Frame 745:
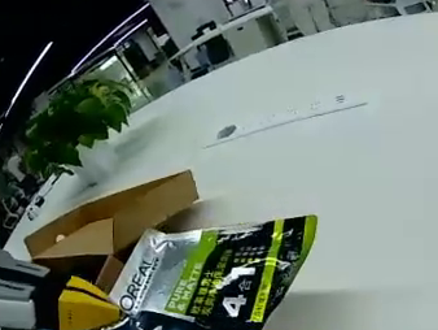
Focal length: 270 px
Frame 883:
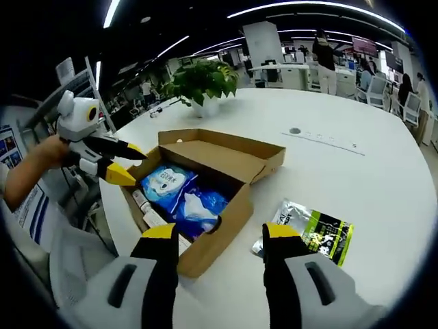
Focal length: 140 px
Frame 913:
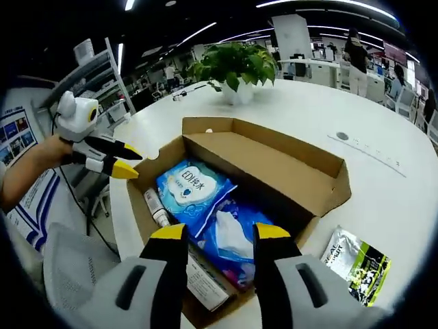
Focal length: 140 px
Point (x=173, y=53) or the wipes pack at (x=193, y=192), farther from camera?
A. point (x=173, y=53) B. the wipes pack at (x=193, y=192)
A
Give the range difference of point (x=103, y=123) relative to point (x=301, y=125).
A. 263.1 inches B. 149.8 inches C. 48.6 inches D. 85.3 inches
C
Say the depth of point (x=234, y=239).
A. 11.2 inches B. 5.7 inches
B
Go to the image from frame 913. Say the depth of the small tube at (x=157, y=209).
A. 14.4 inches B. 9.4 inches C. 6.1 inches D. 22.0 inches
B
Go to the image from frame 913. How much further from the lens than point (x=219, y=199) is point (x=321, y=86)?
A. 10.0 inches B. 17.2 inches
B
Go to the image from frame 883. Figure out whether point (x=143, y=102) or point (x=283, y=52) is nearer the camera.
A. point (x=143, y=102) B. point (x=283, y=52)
B
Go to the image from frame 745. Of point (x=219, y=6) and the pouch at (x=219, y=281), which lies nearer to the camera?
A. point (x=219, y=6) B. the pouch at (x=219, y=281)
B
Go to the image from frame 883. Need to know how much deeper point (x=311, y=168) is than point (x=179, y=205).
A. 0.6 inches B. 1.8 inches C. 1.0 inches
B
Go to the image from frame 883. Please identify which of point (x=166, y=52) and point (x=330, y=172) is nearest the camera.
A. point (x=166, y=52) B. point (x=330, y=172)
B
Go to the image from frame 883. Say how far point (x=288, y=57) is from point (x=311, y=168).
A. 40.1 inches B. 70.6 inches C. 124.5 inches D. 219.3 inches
D
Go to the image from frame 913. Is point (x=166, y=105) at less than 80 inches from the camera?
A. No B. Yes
B
